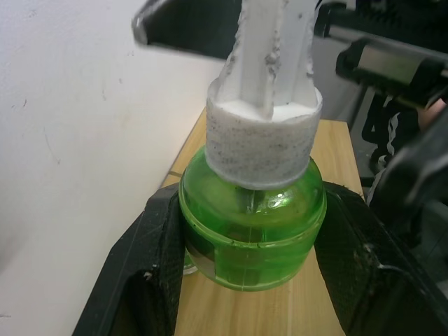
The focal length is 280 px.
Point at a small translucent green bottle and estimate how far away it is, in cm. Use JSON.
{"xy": [250, 238], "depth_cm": 6.5}
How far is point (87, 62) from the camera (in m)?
0.23
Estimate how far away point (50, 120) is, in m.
0.20
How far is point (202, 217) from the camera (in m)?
0.07
